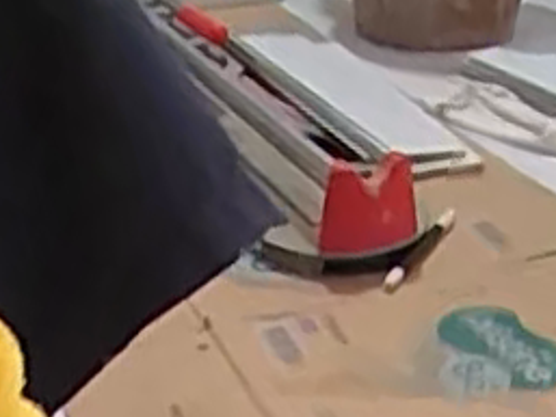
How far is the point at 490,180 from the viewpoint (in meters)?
1.10

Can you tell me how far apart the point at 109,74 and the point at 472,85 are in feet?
3.16

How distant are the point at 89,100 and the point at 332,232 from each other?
1.903 feet

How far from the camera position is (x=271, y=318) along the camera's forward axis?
92.6cm

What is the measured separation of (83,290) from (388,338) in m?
0.47

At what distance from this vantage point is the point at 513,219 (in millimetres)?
1059

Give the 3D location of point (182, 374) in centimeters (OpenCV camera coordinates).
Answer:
(-6.2, 11.0, 87.1)

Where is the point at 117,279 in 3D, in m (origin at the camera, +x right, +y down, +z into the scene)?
(-0.054, 0.024, 0.450)

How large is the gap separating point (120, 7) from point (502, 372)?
19.50 inches

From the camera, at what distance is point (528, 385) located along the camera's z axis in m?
0.84

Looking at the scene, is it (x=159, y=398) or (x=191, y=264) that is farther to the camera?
(x=159, y=398)

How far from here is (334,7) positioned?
1.74 metres

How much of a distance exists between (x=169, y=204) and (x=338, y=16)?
1334 mm

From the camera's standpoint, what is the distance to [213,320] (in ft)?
3.05

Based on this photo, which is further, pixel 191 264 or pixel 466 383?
pixel 466 383

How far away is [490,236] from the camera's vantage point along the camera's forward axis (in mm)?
1069

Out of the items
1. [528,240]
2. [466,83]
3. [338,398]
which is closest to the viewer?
[338,398]

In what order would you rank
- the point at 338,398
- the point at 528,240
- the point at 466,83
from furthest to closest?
the point at 466,83 → the point at 528,240 → the point at 338,398

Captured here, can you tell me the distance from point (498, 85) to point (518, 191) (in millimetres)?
282

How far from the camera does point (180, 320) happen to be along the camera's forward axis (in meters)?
0.93

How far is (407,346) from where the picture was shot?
89.5 cm

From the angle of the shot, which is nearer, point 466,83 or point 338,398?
point 338,398

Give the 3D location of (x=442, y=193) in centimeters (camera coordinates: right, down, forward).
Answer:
(14.1, -1.3, 110.4)
